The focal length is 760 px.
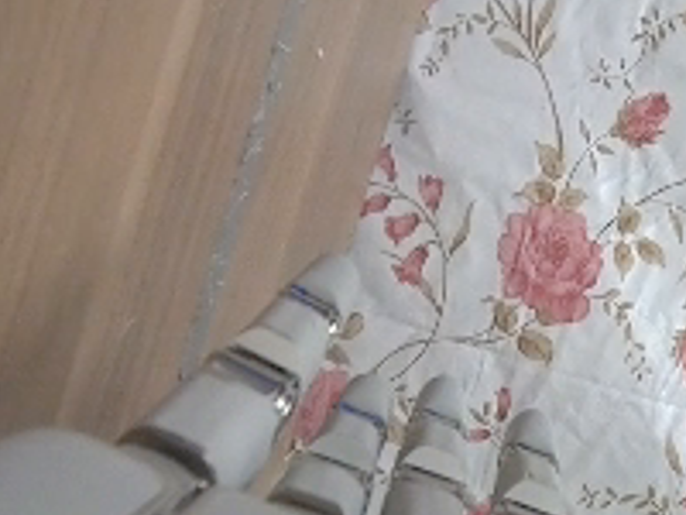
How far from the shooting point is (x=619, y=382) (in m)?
0.537

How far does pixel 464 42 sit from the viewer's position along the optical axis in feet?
1.864

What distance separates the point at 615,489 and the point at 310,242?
0.959ft

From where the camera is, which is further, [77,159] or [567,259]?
[567,259]

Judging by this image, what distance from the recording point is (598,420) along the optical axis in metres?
0.537

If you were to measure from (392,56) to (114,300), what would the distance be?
1.035 ft

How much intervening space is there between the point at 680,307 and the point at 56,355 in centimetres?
46.4

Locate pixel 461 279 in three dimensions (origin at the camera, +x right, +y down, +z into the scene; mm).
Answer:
(89, 16, 558)

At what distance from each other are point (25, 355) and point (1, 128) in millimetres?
53

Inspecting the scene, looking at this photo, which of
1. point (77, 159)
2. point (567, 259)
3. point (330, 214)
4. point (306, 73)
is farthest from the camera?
point (567, 259)

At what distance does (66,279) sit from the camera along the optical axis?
0.668ft

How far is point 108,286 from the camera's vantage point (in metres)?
0.225

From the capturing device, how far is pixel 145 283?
0.247 m

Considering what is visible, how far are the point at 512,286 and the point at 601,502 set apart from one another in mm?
166

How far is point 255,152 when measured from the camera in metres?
0.307

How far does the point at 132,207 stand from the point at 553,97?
40.7cm

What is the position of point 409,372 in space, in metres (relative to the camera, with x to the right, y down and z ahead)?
(0.052, 0.079, 0.560)

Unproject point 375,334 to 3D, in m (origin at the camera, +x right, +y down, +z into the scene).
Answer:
(0.027, 0.054, 0.565)

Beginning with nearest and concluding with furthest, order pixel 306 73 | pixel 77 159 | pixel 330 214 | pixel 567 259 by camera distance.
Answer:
pixel 77 159 → pixel 306 73 → pixel 330 214 → pixel 567 259

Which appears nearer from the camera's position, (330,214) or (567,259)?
(330,214)

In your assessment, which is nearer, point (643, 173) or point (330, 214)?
point (330, 214)

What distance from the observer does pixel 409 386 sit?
0.560 metres

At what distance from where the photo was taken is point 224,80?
26.3cm
